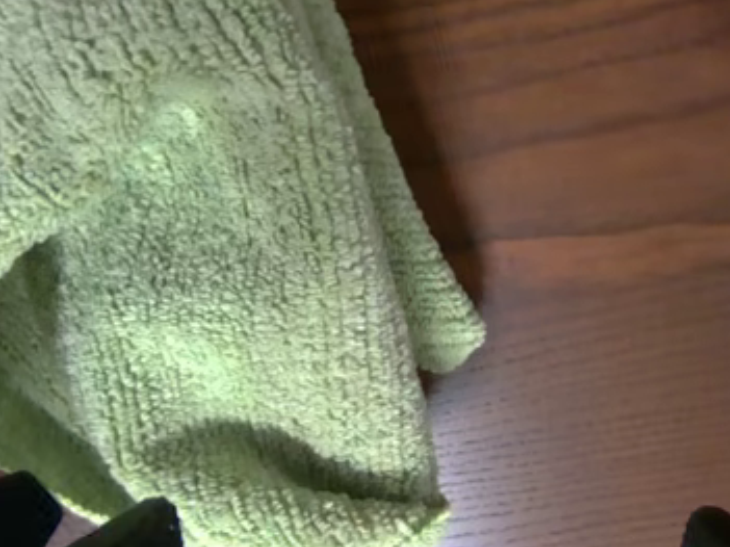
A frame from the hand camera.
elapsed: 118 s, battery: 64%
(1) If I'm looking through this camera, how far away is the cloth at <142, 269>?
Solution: 15.4 cm
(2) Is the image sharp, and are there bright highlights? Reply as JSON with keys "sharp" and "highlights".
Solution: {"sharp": false, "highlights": true}
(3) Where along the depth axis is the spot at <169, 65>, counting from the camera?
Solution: 14.5 cm
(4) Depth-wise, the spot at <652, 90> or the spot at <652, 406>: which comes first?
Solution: the spot at <652, 90>
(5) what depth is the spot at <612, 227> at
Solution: 19.5 cm
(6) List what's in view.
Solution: A green cloth, a brown wooden surface and black gripper tips.
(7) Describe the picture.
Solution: A crumpled, textured green cloth lies on a dark brown wooden surface, with black gripper parts at the bottom corners.
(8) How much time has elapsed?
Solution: 118 s
